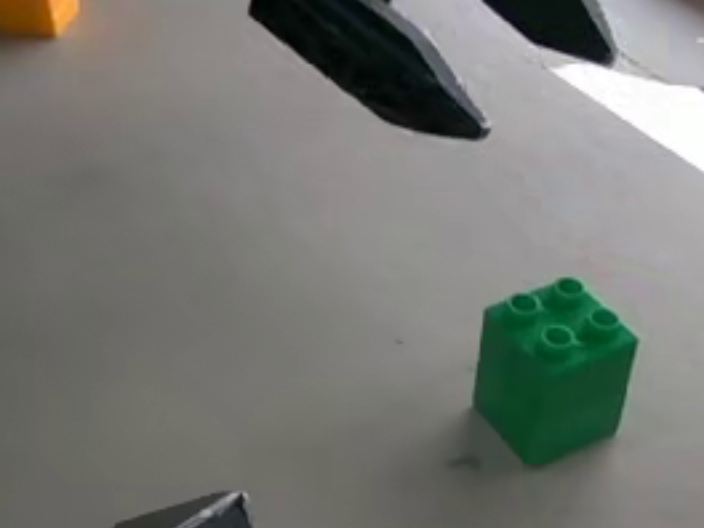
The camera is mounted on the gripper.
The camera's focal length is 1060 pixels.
Depth-wise, pixel (636, 508) or pixel (86, 137): which comes first?
pixel (636, 508)
Guess how far pixel (598, 244) is from the lens. I need it in centimeters. Roughly is fine.
36
Give me the depth of pixel (148, 465). I need it in centimeters. Roughly is fine.
28
What is the depth value of pixel (646, 430), in centimeters? Roughly is fine.
29
